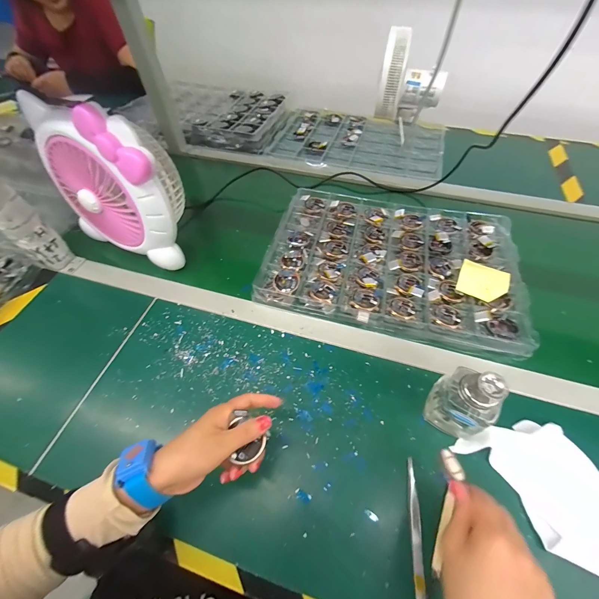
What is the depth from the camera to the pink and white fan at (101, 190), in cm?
49.5
